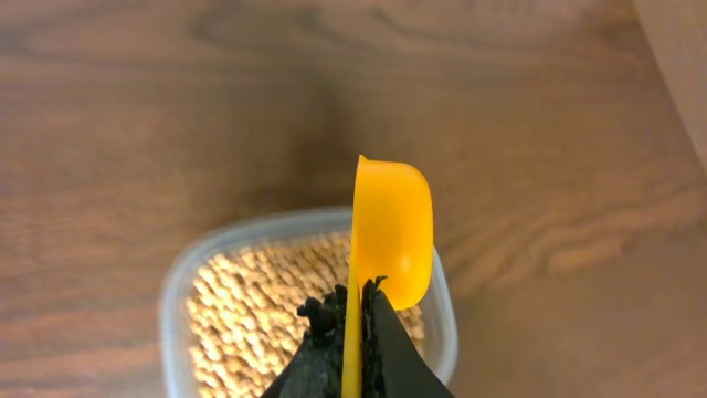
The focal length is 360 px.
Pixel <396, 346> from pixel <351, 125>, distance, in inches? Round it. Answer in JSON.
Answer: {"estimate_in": 11}
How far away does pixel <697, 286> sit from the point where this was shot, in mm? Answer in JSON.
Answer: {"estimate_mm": 389}
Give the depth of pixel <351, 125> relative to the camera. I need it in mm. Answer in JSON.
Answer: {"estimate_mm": 321}
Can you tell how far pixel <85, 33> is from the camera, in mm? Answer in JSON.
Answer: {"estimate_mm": 275}
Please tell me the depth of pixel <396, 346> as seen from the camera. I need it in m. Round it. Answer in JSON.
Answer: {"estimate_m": 0.07}
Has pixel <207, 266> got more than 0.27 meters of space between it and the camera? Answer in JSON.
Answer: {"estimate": false}
